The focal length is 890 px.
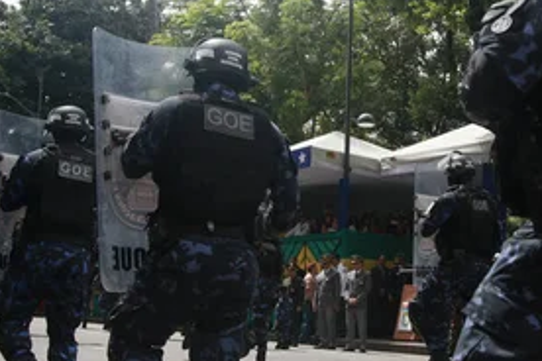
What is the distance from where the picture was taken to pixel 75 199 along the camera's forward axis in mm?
6081

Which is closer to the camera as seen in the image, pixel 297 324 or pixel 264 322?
pixel 264 322

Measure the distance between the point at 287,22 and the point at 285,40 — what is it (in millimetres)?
565

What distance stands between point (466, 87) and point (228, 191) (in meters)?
1.74

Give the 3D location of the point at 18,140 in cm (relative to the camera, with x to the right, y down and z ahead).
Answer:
(-238, -39, 873)

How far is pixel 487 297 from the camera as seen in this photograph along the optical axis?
224 cm

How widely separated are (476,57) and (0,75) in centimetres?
3476

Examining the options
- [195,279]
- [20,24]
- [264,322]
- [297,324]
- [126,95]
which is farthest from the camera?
[20,24]

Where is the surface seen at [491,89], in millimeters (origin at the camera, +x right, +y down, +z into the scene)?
(566, -235, 2231)

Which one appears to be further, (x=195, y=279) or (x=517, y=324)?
(x=195, y=279)

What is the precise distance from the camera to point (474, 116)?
2487 mm

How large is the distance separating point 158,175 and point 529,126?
2041 millimetres

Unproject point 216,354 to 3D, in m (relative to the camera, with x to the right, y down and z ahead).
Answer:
(-0.23, 0.74, 3.84)

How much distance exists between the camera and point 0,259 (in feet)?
27.1

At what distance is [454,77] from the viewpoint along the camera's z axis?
2715 cm

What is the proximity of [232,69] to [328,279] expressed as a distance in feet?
43.3

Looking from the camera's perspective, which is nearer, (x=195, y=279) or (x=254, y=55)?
(x=195, y=279)

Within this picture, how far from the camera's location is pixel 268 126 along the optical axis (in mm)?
4149

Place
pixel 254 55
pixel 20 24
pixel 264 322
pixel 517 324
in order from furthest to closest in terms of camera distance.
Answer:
pixel 20 24
pixel 254 55
pixel 264 322
pixel 517 324

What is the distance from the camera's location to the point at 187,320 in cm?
386

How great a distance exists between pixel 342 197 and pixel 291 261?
8.74 ft

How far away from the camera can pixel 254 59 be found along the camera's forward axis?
2825 cm

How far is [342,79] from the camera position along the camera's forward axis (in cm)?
2718
